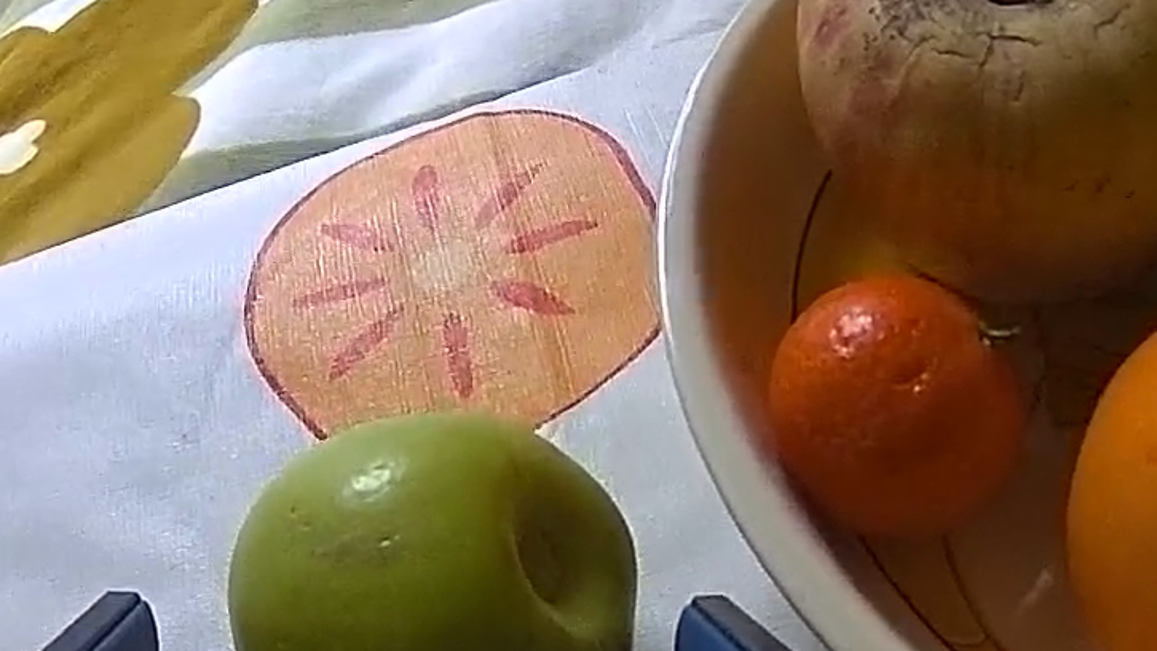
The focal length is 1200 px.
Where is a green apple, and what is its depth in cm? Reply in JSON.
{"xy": [431, 581], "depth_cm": 13.7}
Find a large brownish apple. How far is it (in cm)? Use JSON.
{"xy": [1025, 56], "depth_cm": 13.9}
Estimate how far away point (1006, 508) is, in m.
0.158
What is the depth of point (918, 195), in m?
0.154
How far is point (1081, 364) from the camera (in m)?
0.168
